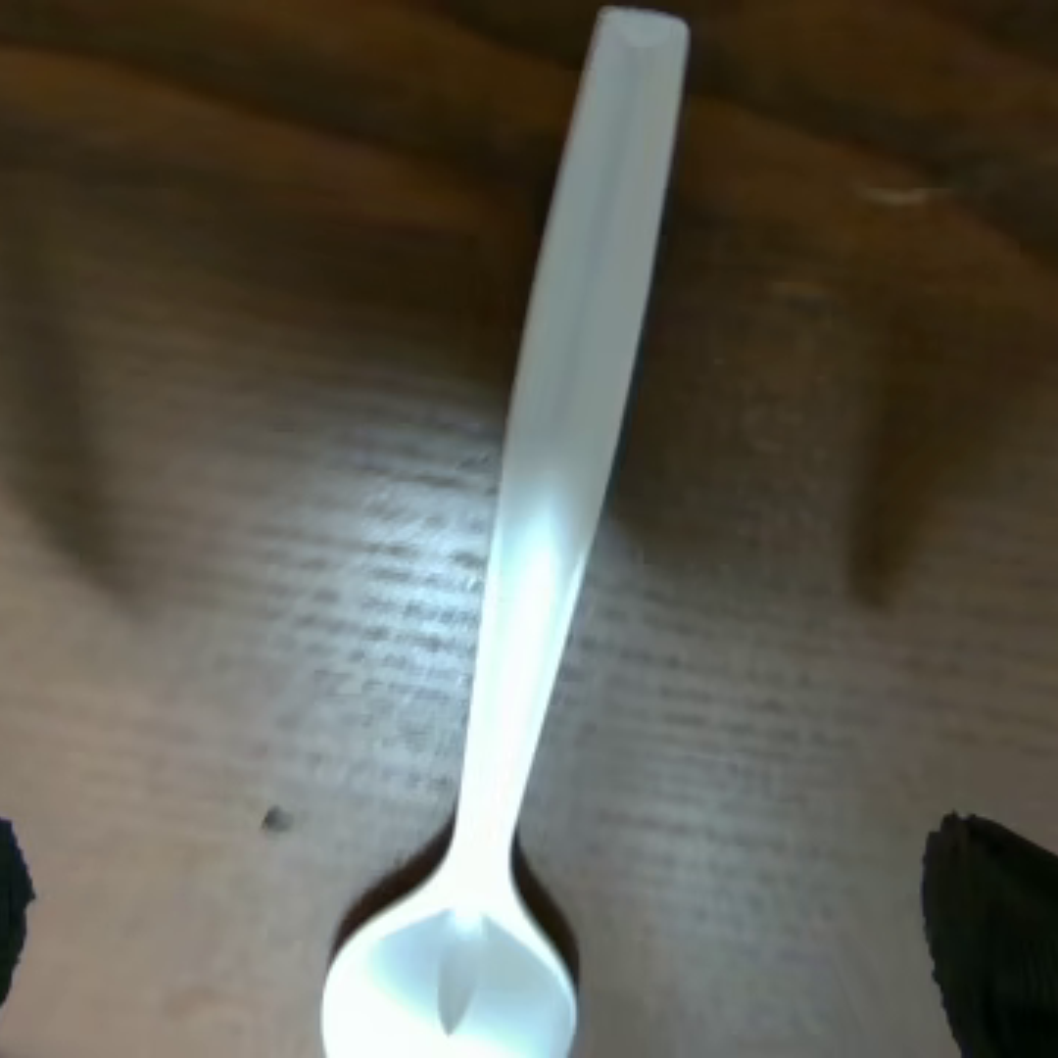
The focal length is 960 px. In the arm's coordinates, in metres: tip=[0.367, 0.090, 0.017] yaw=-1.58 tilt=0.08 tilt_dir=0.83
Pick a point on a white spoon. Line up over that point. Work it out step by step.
White spoon: at (445, 983)
Going straight down, the gripper lands at: (469, 718)
Error right in the image: about -0.004 m
Error up in the image: about -0.044 m
Image right, in the arm's axes = (cos(yaw), sin(yaw)) = (cos(-1.58), sin(-1.58)) = (-0.009, -1.000)
Image up, in the arm's axes = (-sin(yaw), cos(yaw)) = (1.000, -0.009)
Move = error right * image right + error up * image up = -0.004 * (-0.009, -1.000) + (-0.044) * (1.000, -0.009) = (-0.044, 0.004) m
New position = tip + move = (0.367, 0.090) + (-0.044, 0.004) = (0.323, 0.094) m
Distance to move = sqrt((-0.044)^2 + 0.004^2) = 0.044 m
Lined up already (within 0.02 m)? 0.044 >= 0.02, so no
